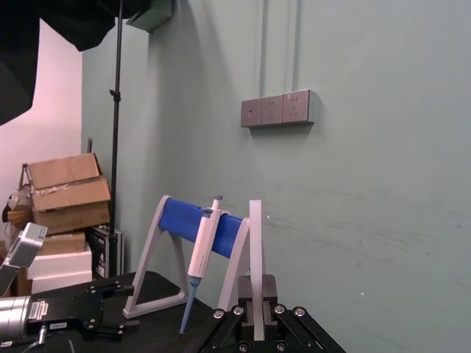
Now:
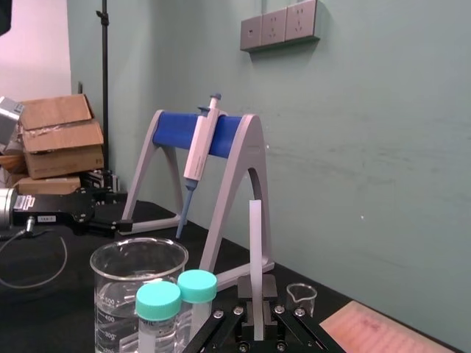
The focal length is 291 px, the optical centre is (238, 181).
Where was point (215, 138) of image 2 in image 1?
[218, 236]
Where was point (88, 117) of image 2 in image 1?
[96, 174]
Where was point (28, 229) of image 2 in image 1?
[40, 341]
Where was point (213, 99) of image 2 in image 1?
[215, 200]
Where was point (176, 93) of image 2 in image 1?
[181, 158]
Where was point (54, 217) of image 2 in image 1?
[65, 323]
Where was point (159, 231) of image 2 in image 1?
[164, 311]
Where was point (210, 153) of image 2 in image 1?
[212, 250]
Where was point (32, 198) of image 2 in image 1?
[46, 305]
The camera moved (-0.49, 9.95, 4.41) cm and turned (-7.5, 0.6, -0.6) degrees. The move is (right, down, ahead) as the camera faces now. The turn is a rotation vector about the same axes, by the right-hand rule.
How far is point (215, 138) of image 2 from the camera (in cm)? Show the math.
Same point in image 1: (218, 236)
Lens distortion: small
With the camera's turn undone = (218, 236) rotated by (7.5, -0.6, 0.6) degrees = (215, 197)
Disparity in y = 197 - 138 = 59 px
Pixels from centre = 197 - 181 = 16 px
Depth = (focal length × move down - pixels from centre × move ahead) / disparity = (291 × 9.95 - 16 × 4.41) / 59 = (2895.45 - 70.56) / 59 = 2824.89 / 59 = 47.9 cm
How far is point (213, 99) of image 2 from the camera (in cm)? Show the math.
Same point in image 1: (215, 200)
Lens distortion: small
With the camera's turn undone = (215, 200) rotated by (7.5, -0.6, 0.6) degrees = (212, 162)
Disparity in y = 162 - 99 = 63 px
Pixels from centre = 162 - 181 = -19 px
Depth = (focal length × move down - pixels from centre × move ahead) / disparity = (291 × 9.95 - (-19) × 4.41) / 63 = (2895.45 - (-83.79)) / 63 = 2979.24 / 63 = 47.3 cm
